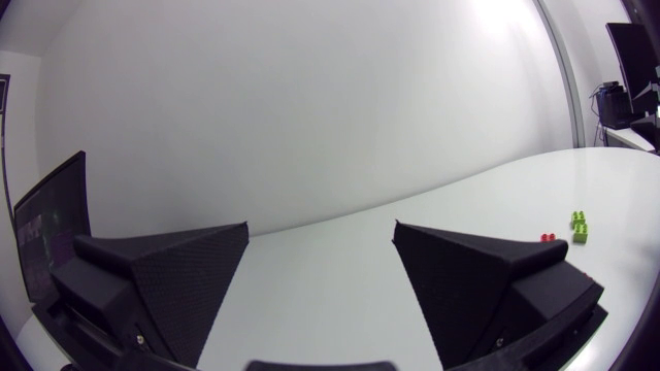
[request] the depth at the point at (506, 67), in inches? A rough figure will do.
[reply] From the viewpoint of this photo, the point at (506, 67) is 28 in away.
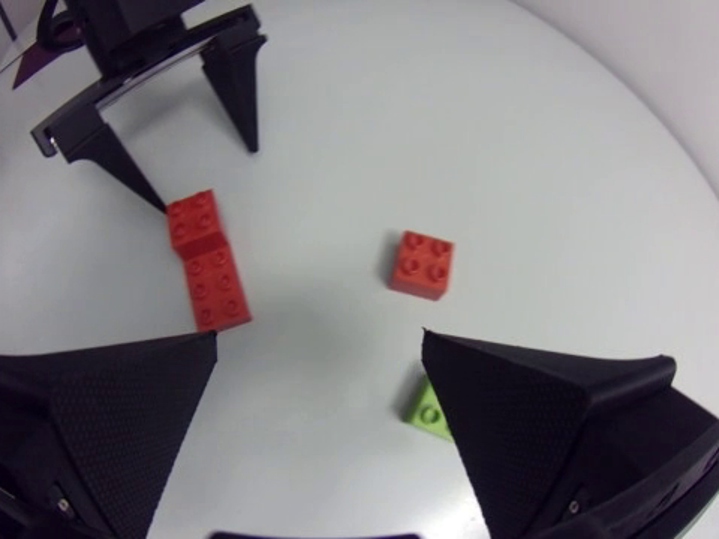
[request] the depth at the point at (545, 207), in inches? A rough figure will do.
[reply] From the viewpoint of this photo, the point at (545, 207) is 9 in away.
